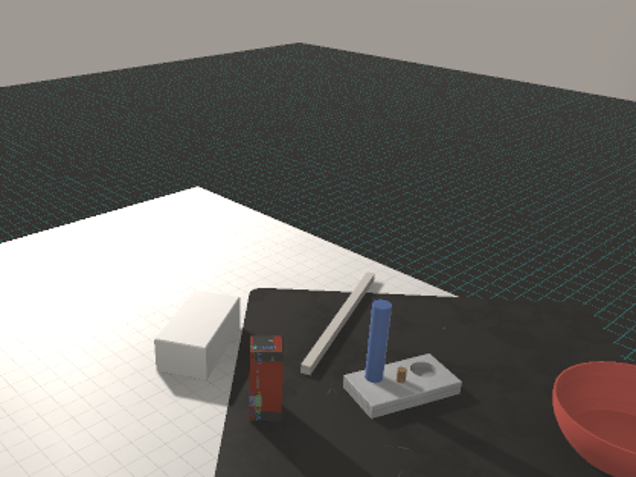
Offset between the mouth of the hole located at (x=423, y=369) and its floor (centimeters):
0.7
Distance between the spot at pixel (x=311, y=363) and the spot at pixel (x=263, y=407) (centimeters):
8.0
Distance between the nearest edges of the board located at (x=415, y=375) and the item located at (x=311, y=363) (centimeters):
3.1
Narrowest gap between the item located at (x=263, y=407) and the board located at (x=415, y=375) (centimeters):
5.8
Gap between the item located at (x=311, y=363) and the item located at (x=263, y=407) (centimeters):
4.7
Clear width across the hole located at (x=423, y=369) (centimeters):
2.2
